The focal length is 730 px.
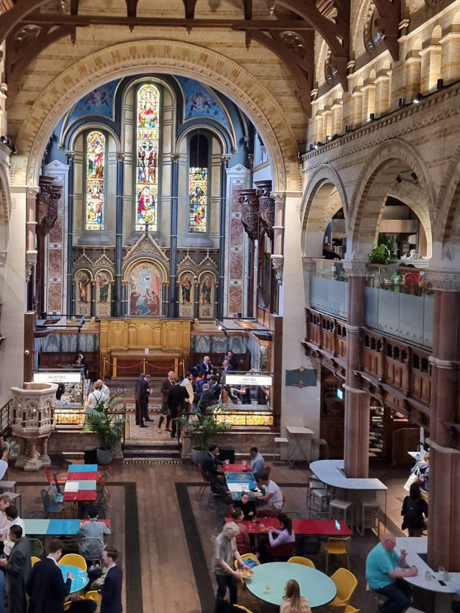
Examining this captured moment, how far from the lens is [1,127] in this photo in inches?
609

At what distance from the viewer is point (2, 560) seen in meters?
8.16

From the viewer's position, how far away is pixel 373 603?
10012mm

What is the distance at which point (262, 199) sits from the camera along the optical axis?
65.8 feet

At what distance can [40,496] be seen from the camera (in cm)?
1331

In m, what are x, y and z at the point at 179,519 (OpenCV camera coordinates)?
(-0.88, 3.69, 12.80)

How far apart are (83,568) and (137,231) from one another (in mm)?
18880

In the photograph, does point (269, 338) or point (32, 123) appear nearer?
point (32, 123)

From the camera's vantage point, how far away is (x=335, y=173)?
48.2 feet

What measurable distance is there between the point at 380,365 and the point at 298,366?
17.0 feet

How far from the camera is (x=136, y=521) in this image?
41.3ft

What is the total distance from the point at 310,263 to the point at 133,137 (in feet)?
38.7

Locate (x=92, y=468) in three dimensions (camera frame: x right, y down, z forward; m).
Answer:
(-2.51, 2.94, 13.24)

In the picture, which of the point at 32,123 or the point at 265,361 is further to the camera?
the point at 265,361

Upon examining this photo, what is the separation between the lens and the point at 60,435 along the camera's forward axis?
1656 cm

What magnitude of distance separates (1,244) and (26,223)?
2.76ft

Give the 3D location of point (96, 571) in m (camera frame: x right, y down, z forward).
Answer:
(-1.62, 3.19, 8.84)

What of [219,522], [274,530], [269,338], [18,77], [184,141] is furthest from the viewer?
[184,141]

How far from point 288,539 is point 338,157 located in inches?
303

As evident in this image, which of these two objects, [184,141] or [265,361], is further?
[184,141]

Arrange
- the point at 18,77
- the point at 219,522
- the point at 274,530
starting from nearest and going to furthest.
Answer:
the point at 274,530
the point at 219,522
the point at 18,77

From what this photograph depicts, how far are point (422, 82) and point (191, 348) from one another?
47.0 ft

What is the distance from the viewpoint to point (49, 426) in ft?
51.9
